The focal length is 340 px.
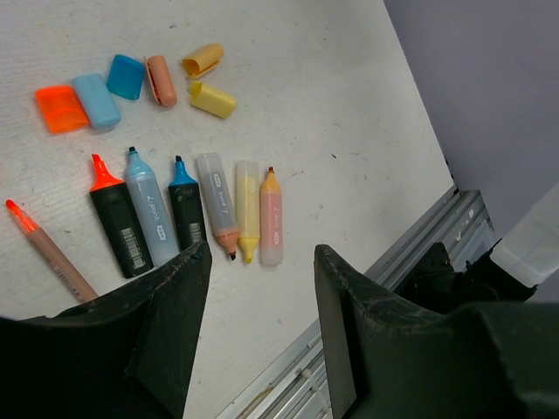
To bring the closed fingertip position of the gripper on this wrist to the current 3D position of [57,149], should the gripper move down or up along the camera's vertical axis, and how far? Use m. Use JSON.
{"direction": "up", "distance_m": 0.065}

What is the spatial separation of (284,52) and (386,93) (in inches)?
8.02

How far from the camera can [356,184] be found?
0.461m

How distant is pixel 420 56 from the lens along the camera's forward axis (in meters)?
0.620

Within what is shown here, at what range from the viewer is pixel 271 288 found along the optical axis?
1.169 ft

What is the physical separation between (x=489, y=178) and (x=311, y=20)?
17.46 inches

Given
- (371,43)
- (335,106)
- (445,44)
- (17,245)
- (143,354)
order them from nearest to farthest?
(143,354)
(17,245)
(335,106)
(371,43)
(445,44)

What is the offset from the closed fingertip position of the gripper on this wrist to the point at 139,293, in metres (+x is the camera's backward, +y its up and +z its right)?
(0.060, -0.005, -0.030)

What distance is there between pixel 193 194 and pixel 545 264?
36.4 centimetres

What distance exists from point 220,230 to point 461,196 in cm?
54.0

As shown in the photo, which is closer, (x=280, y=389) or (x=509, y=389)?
(x=509, y=389)

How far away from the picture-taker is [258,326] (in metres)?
0.341

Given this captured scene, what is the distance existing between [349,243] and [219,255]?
18.4 cm

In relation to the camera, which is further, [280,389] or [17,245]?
[280,389]

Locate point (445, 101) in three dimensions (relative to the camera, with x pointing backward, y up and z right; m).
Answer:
(-0.626, 0.205, 0.317)

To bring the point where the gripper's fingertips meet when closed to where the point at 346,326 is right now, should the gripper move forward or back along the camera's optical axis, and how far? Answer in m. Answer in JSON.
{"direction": "back", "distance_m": 0.072}

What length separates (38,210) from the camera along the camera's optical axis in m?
0.246

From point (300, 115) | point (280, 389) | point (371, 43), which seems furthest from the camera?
point (371, 43)

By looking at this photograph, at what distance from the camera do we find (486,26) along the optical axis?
538mm

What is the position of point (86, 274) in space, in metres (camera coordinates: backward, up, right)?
(-0.258, -0.047, -0.142)

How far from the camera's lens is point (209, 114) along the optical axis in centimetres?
34.2

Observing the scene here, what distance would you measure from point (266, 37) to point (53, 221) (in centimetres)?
30.3

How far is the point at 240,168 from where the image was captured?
0.344 m

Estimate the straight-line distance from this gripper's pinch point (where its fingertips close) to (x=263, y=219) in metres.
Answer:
0.203

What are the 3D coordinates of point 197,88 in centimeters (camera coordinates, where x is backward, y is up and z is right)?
(-32.3, 11.7, -7.1)

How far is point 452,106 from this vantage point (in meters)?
0.623

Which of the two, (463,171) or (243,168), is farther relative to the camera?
(463,171)
